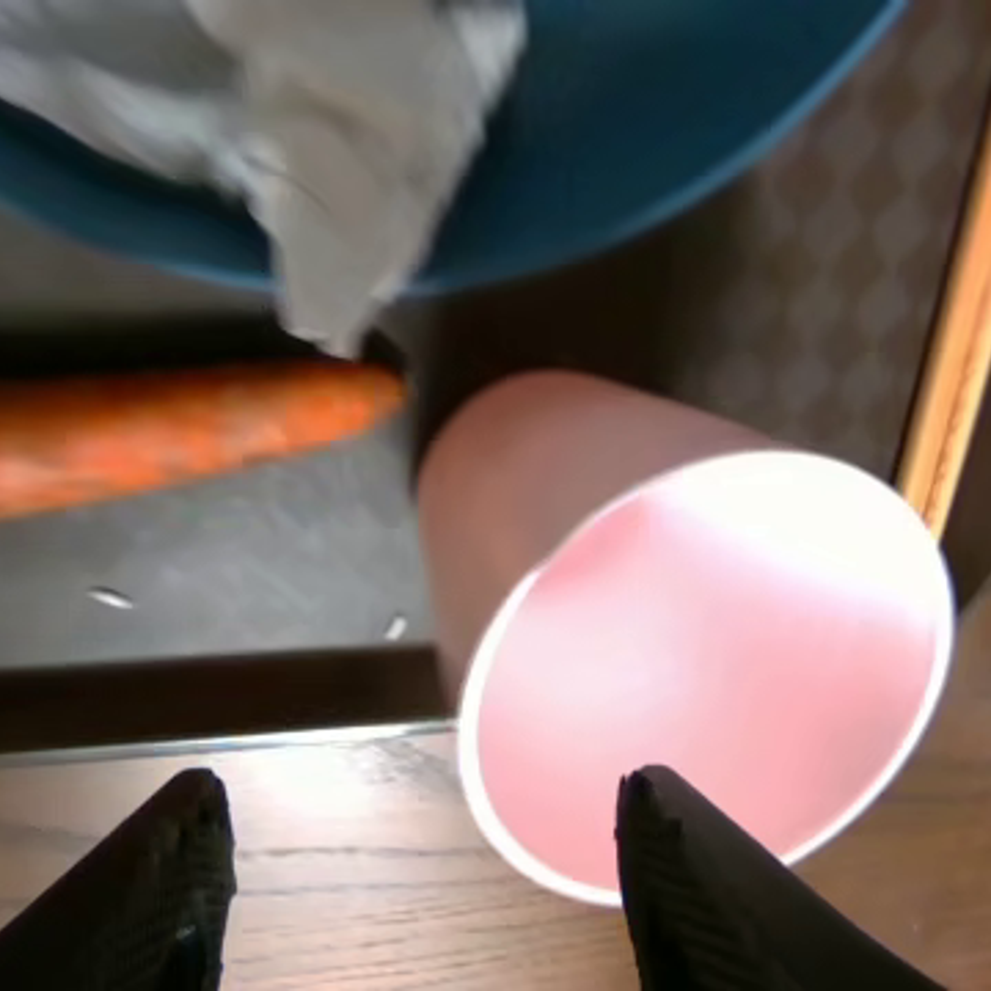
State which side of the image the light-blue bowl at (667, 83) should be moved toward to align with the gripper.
left
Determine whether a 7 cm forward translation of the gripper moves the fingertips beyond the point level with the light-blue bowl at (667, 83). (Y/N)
N
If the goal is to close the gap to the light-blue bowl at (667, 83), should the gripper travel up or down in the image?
up
